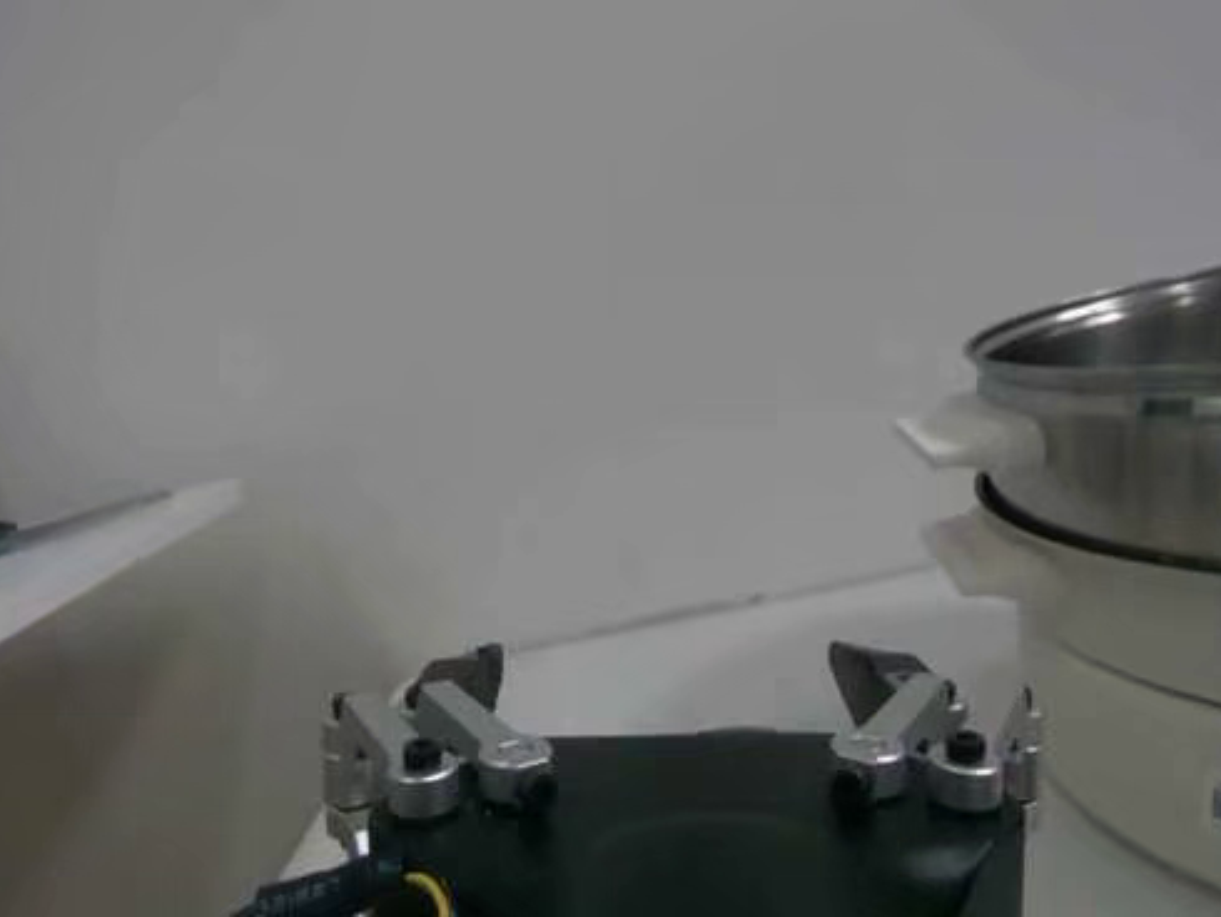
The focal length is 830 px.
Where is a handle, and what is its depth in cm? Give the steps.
Position in the image: (975, 434)
Opposite edges: (898, 431), (1040, 431)
Size in the image = 1040 - 898 = 142 px
Real size: about 6.4 cm
Distance = focal length * real size / size in the image = 830 * 6.4 / 142 = 37.4 cm
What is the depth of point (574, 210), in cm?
65.2
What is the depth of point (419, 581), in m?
0.734
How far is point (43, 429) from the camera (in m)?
0.718
